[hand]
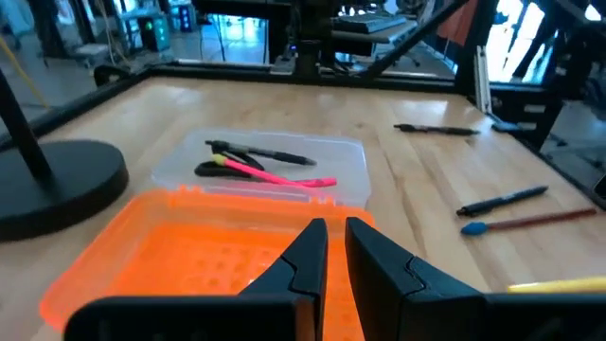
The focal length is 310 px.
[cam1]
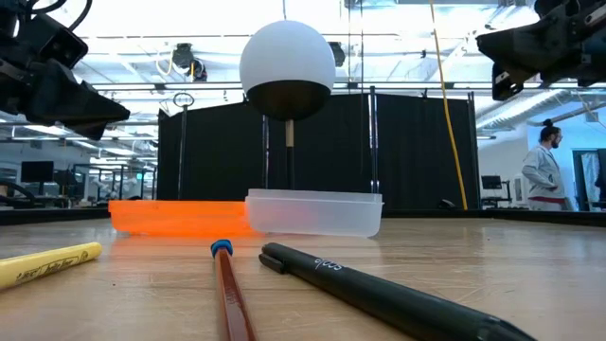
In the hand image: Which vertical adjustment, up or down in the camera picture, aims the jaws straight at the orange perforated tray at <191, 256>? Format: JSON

{"answer": "down"}

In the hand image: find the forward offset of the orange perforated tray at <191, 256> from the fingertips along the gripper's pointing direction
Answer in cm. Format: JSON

{"answer_cm": 12.7}

